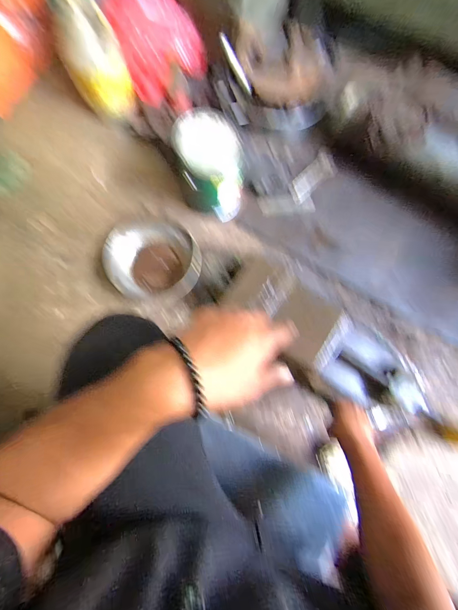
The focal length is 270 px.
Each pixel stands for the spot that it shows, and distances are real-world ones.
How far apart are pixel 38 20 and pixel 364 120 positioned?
3.492 feet

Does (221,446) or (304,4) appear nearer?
(221,446)

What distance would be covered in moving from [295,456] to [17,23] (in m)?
1.472

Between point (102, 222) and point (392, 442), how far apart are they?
3.501ft

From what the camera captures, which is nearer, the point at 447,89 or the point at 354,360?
the point at 354,360

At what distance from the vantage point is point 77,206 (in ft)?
2.800

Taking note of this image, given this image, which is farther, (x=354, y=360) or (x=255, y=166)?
(x=255, y=166)

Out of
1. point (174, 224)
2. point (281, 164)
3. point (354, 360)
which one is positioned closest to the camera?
point (354, 360)

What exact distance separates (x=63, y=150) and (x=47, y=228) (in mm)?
274

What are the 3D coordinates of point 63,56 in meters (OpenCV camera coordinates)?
(-0.458, -0.689, 0.739)

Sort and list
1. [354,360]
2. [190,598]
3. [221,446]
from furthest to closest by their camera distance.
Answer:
1. [354,360]
2. [221,446]
3. [190,598]

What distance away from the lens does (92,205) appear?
0.858m

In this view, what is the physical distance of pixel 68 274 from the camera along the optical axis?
0.818 m

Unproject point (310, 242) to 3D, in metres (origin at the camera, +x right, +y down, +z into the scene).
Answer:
(0.251, -0.193, 0.826)

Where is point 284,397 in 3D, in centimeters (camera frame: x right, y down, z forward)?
(15.4, 25.8, 74.5)

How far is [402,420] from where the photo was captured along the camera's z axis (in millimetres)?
712

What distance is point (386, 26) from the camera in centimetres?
87.0

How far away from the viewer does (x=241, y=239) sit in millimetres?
811

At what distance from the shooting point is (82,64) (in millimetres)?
730

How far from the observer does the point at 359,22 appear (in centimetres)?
91.7

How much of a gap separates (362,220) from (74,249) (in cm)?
100.6

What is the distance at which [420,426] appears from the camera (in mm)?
699

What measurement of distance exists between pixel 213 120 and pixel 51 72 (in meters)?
0.641
